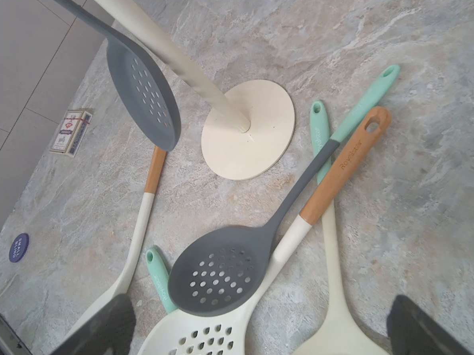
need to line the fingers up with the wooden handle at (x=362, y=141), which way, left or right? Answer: Right, judging by the image.
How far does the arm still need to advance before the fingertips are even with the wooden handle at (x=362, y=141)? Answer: 6.8 in in the pointing direction.
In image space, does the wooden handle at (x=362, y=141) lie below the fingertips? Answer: No.
